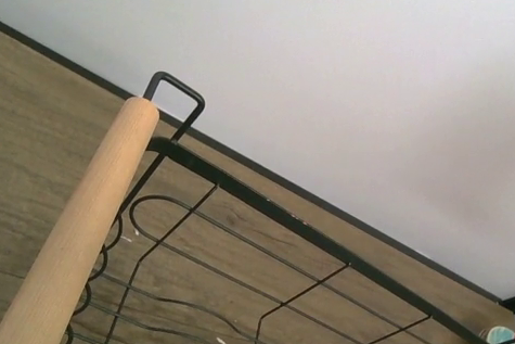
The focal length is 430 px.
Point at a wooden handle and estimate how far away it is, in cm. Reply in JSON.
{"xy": [27, 336], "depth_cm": 12.9}
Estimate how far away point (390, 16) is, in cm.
42.6
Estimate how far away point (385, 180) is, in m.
0.63
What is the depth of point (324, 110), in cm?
52.4
